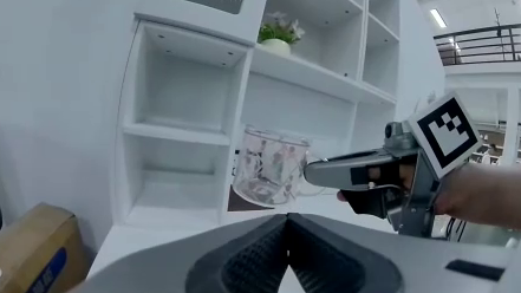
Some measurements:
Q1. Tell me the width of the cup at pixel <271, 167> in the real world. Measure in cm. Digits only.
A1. 7.7

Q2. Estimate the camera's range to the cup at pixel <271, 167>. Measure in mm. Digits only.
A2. 192

